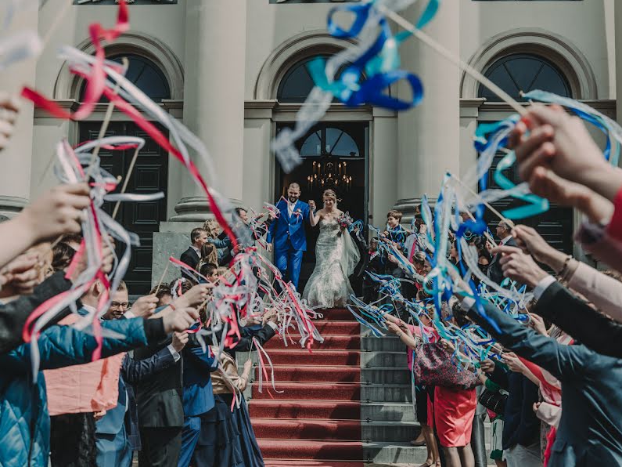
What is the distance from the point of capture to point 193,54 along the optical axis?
51.2 feet

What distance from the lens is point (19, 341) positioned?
3445mm

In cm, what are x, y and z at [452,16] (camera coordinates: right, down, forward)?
(270, -413, 1550)

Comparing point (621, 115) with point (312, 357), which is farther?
point (621, 115)

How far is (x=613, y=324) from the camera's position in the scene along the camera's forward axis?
11.5 feet

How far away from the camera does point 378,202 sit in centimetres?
1623

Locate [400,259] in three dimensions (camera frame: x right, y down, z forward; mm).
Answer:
(1131, 329, 10206)

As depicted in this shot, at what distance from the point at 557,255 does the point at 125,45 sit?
49.0 ft

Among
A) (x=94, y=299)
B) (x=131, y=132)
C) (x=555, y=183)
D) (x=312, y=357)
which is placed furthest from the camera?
(x=131, y=132)

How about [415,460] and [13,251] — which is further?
[415,460]

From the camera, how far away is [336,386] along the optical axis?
11702mm

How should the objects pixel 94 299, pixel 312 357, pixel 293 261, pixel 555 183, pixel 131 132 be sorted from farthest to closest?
1. pixel 131 132
2. pixel 293 261
3. pixel 312 357
4. pixel 94 299
5. pixel 555 183

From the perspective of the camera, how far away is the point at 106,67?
3025 mm

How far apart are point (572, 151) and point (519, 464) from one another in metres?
5.21

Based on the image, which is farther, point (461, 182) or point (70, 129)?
point (70, 129)

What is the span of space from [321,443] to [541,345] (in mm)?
7014

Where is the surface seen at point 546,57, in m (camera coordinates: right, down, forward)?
(4.88, -3.64, 16.81)

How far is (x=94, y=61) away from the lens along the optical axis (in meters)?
2.96

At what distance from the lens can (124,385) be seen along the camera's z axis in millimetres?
6092

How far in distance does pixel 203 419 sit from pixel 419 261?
3215mm

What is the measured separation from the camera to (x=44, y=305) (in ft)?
11.1

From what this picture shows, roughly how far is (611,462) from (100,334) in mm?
2759

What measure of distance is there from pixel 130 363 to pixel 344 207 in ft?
41.4
